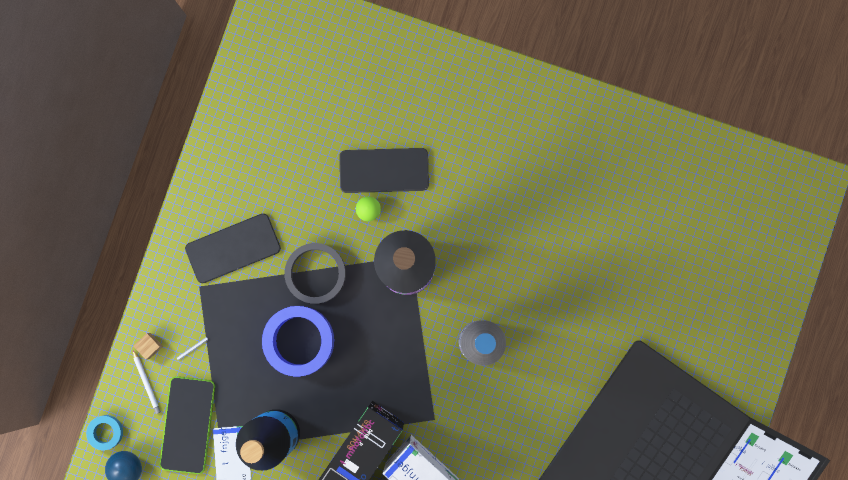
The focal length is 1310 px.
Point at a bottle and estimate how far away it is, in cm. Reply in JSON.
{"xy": [482, 342], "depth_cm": 188.6}
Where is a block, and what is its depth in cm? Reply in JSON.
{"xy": [148, 346], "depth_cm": 205.9}
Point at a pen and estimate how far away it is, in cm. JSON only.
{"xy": [146, 383], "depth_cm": 207.7}
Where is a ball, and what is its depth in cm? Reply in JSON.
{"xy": [368, 208], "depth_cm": 206.3}
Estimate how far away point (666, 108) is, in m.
2.113
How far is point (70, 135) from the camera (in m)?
2.394
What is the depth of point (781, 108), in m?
2.905
